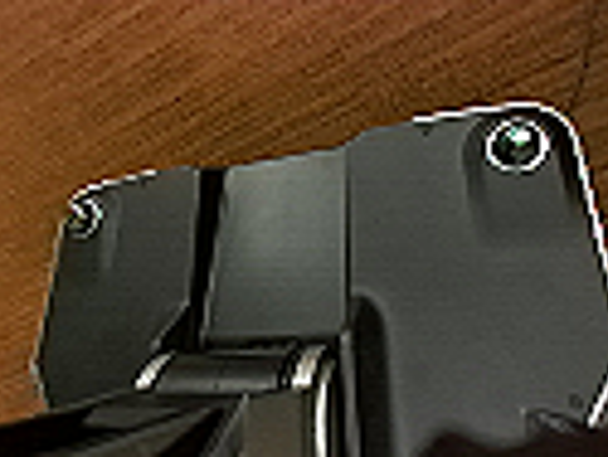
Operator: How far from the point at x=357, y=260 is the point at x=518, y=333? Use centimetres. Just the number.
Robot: 15.8
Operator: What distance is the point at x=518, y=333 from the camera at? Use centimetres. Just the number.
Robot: 37.8
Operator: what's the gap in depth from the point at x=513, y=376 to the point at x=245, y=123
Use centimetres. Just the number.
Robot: 40.7
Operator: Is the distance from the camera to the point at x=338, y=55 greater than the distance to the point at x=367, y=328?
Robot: Yes.
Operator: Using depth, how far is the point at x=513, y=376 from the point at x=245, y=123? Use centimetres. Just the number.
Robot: 58.6
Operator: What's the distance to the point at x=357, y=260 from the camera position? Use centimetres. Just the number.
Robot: 43.2
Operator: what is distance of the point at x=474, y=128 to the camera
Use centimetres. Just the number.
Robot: 42.6
